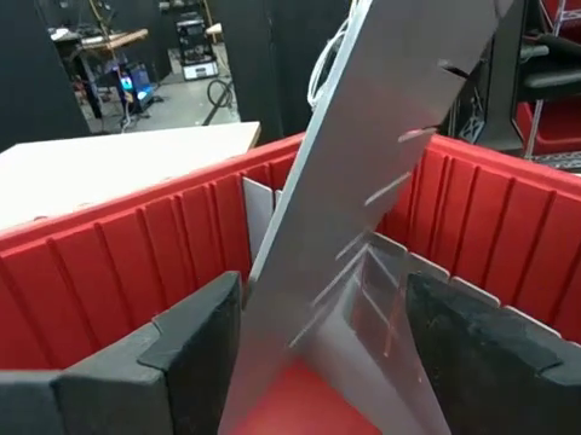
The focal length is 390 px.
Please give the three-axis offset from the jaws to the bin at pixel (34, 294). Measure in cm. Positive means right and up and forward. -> (-19.3, -8.8, 14.6)
